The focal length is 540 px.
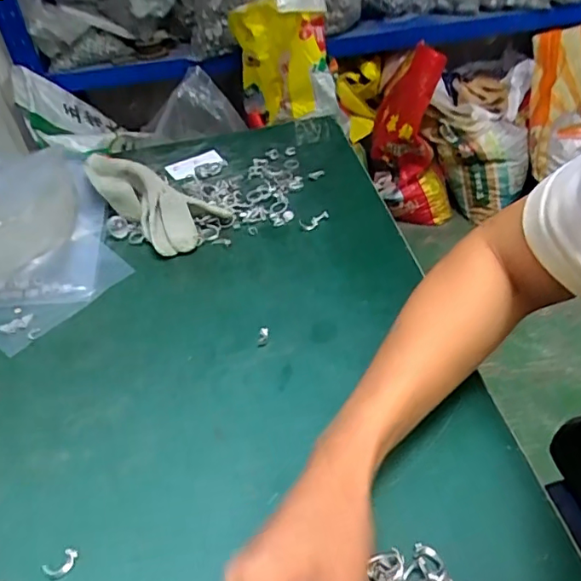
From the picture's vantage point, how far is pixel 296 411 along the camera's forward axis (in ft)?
1.391

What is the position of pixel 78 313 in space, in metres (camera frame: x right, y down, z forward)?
(-0.212, 0.023, 0.538)

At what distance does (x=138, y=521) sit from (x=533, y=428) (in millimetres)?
1096

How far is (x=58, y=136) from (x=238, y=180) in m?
1.004

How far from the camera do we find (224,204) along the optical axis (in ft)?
2.178

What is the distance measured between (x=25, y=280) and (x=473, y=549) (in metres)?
0.483

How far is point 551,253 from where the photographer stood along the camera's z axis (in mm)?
335

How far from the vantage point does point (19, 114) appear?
146.8 cm

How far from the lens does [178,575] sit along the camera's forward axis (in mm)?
340

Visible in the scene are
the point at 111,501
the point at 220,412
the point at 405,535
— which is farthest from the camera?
the point at 220,412

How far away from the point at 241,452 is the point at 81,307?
24.8cm

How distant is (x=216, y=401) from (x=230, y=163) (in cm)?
40.1

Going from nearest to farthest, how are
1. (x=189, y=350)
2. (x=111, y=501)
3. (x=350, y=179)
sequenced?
(x=111, y=501) → (x=189, y=350) → (x=350, y=179)

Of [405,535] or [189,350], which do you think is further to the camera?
[189,350]

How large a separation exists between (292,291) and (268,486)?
0.683 feet

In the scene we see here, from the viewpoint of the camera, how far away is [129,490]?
388mm

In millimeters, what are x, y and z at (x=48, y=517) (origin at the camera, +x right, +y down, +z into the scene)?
(-167, 157, 372)

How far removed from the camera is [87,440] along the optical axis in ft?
1.372

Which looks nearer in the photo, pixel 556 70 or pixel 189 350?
pixel 189 350

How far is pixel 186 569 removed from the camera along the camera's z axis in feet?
1.122

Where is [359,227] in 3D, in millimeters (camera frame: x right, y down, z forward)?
(75, -70, 591)

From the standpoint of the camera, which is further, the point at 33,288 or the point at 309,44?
the point at 309,44

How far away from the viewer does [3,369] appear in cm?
49.4
